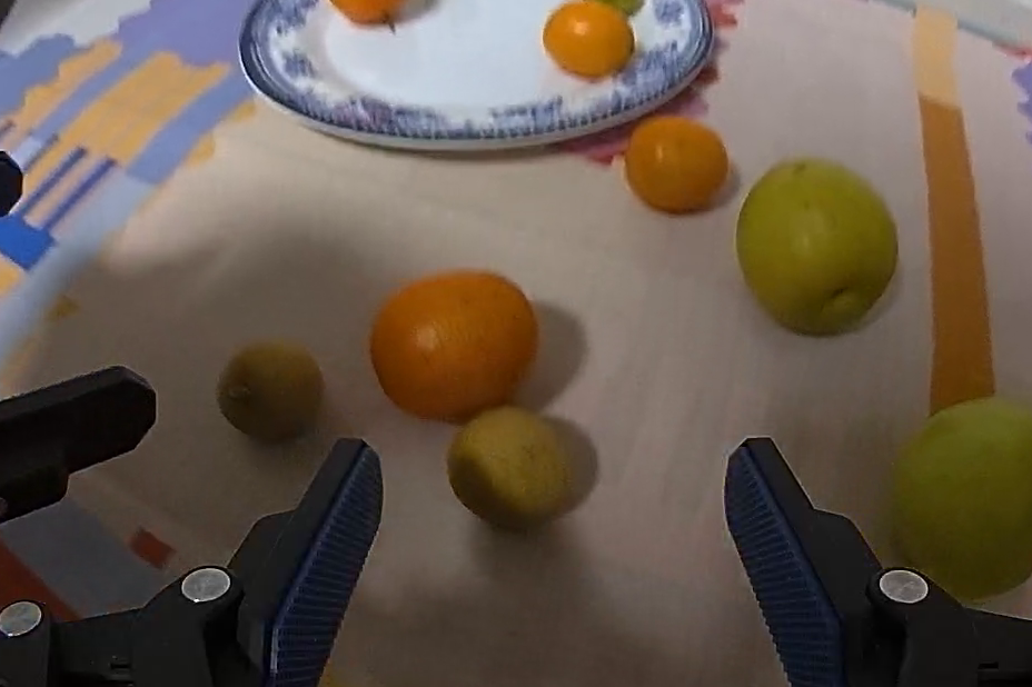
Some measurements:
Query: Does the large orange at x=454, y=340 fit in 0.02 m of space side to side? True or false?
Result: false
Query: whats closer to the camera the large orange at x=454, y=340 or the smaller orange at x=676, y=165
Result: large orange
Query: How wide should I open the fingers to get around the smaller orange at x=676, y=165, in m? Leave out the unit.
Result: 0.034
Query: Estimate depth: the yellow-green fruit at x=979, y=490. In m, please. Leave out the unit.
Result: 0.123
